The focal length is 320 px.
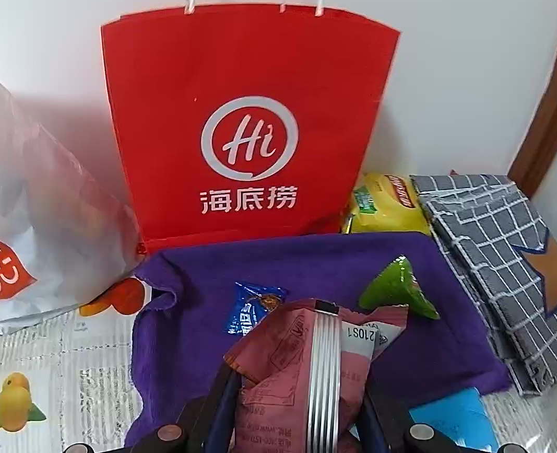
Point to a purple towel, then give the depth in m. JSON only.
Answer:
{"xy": [436, 345], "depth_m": 0.297}

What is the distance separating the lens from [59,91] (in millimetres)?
279

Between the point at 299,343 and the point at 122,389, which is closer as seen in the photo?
the point at 299,343

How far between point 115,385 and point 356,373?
259mm

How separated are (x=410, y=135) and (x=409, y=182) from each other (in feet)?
0.251

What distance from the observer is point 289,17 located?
0.662 feet

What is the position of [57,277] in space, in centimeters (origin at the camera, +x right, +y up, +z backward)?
(-21.2, -3.7, -25.2)

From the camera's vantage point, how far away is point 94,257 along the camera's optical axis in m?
0.287

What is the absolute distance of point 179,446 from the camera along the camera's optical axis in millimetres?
62

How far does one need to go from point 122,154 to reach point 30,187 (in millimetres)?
84

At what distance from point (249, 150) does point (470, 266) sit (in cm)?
27.9

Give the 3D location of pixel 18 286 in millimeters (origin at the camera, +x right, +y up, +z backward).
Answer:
(-251, -41, -229)

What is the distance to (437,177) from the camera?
17.52 inches

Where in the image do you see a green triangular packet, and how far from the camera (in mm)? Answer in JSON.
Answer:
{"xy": [397, 288], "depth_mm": 306}

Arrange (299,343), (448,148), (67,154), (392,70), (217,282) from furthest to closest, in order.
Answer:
(448,148) > (392,70) > (217,282) > (67,154) > (299,343)

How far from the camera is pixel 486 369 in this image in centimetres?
25.2

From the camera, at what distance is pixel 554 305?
1.102 feet

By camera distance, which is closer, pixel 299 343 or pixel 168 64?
pixel 299 343

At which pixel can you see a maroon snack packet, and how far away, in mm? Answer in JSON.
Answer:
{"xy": [300, 397], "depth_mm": 79}

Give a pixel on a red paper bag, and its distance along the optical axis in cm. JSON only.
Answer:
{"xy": [248, 136], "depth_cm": 27.1}

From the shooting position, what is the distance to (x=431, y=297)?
1.111 feet
